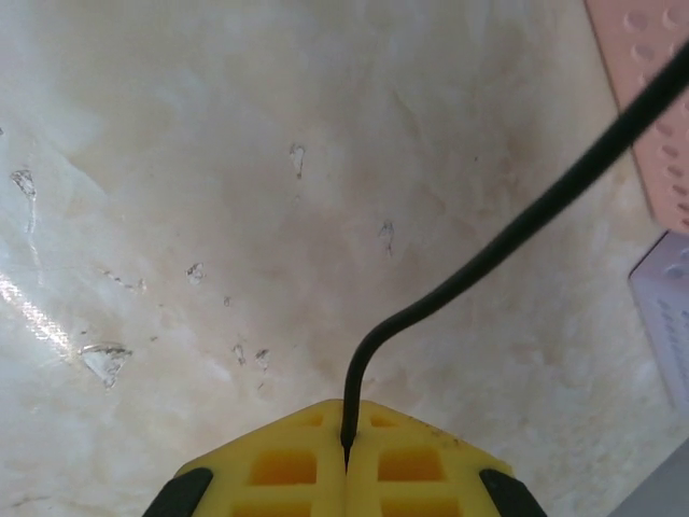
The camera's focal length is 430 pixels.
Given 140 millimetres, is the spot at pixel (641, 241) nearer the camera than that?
no
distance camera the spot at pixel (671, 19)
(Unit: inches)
About 6.1 inches from the camera.
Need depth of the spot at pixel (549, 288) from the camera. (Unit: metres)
The camera is 0.244 metres from the spot at pixel (549, 288).
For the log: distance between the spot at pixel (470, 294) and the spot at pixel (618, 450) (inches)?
Approximately 11.5 inches.
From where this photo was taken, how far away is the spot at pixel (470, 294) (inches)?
Depth: 8.5 inches.
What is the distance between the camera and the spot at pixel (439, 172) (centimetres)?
Maybe 17.9 centimetres.
